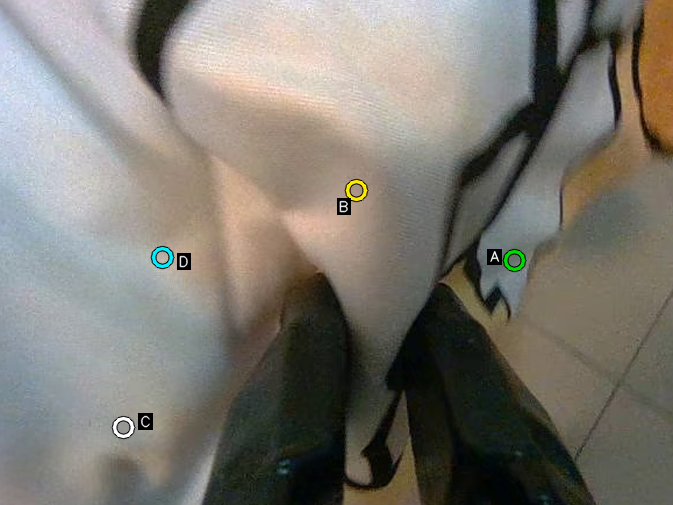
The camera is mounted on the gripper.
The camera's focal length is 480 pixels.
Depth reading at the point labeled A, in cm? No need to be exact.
14 centimeters from the camera.
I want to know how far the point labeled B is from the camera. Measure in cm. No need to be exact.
It's roughly 6 centimeters from the lens.
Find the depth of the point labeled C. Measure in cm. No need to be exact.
The camera is 8 centimeters from the point labeled C.
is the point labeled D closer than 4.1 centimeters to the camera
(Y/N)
N
